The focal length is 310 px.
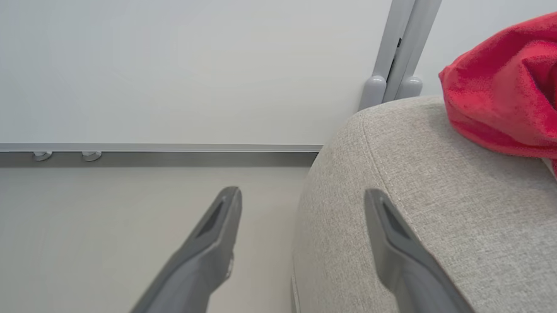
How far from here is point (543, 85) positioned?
0.167m

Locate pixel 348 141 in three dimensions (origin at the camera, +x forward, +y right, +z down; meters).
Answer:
(0.283, 0.065, -0.013)

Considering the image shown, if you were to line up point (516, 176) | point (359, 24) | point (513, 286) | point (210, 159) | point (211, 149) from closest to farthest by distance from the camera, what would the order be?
point (513, 286), point (516, 176), point (359, 24), point (211, 149), point (210, 159)

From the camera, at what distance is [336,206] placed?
0.252 meters

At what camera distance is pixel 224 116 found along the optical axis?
1.959ft

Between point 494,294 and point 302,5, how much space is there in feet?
1.485

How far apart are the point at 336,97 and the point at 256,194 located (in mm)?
253

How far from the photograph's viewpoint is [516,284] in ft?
0.477

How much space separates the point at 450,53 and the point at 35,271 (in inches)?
31.15

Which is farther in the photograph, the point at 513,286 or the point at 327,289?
the point at 327,289

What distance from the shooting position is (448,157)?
0.217 metres

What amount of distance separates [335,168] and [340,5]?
1.059 feet

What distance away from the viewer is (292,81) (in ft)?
1.833

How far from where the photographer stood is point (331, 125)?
626 millimetres

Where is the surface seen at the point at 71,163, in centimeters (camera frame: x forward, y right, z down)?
(68.3, -45.1, 1.6)

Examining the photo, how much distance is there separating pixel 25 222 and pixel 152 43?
0.403 meters

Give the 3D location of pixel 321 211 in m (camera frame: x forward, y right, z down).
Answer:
(0.272, 0.038, 0.050)

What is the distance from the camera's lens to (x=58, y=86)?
1.748 feet

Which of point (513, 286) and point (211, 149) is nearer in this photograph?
point (513, 286)

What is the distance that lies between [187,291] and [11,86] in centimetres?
64.0

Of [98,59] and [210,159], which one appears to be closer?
[98,59]

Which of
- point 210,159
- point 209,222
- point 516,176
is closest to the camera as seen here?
point 209,222

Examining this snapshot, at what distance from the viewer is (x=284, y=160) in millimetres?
733
